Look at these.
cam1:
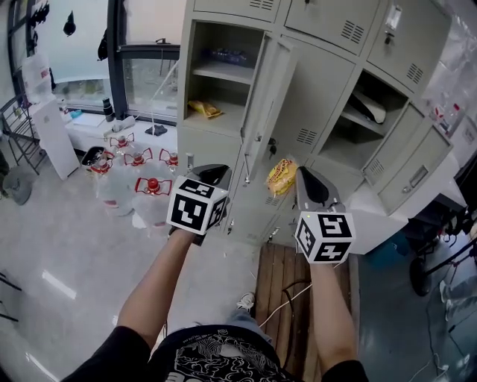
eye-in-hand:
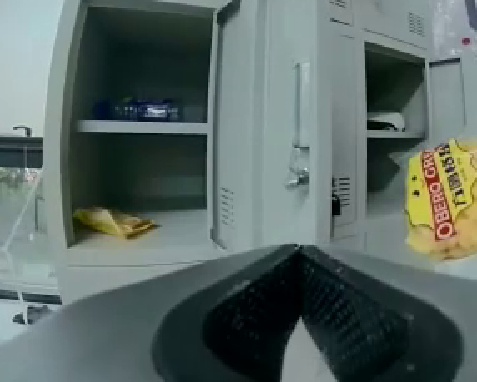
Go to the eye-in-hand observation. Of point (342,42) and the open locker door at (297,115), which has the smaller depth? the open locker door at (297,115)
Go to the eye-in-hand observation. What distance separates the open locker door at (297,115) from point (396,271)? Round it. 0.19 m
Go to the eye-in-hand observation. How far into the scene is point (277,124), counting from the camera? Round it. 0.27 m
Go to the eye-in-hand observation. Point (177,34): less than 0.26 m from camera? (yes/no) no
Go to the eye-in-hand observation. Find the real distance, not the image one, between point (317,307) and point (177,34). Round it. 0.61 m
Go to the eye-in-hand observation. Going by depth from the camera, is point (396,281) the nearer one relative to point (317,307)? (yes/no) yes
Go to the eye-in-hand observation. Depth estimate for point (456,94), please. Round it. 0.46 m
